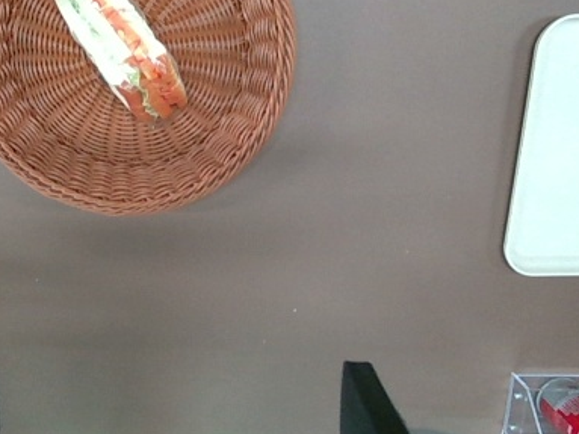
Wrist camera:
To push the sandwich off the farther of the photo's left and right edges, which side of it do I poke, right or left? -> Left
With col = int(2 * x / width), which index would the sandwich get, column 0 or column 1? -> Column 0
